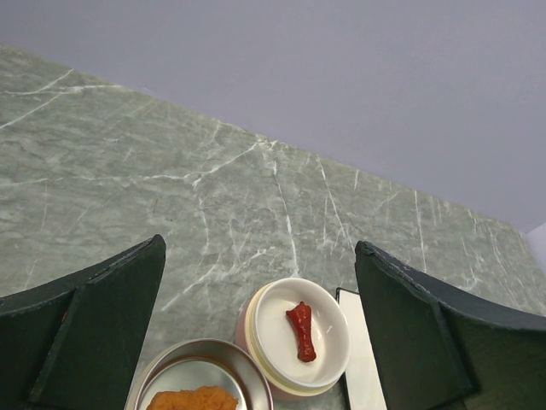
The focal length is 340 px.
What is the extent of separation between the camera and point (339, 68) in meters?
0.52

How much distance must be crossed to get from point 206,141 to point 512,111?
0.53 meters

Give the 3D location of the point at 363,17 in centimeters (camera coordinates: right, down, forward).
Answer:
(12.8, -26.5, 46.3)

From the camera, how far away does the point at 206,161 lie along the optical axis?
0.49m

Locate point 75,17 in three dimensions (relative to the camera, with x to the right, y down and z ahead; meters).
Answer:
(-0.265, -0.256, 0.446)

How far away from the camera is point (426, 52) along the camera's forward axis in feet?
1.65

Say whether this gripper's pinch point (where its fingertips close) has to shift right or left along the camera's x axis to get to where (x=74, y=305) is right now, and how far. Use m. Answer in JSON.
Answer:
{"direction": "left", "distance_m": 0.043}

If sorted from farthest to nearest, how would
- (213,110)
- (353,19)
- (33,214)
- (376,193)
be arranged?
1. (376,193)
2. (213,110)
3. (353,19)
4. (33,214)

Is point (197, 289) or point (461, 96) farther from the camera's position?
point (461, 96)

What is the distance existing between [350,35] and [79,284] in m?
0.50

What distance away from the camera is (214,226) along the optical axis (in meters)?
0.43

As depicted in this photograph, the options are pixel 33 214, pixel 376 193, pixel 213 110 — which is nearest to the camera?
pixel 33 214

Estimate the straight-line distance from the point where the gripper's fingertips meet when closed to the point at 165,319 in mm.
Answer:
231

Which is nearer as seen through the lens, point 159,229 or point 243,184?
point 159,229

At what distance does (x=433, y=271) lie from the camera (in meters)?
0.57

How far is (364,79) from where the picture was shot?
20.84 inches

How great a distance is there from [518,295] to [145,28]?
795mm

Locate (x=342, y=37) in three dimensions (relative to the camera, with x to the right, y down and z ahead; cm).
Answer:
(10.3, -24.7, 48.2)

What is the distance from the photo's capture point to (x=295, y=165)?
579 mm

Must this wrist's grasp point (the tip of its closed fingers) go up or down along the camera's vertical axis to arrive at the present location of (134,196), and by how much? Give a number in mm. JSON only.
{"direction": "up", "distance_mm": 30}

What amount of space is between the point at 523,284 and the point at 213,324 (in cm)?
65.3

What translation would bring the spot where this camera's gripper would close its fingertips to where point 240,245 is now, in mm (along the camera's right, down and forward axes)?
(-34, 31, 279)

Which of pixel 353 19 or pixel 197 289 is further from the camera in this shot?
pixel 353 19

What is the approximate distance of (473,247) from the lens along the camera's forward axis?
2.208 ft

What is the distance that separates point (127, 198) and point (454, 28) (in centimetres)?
50.8

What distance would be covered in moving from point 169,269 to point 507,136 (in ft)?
2.11

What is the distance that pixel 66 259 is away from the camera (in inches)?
12.89
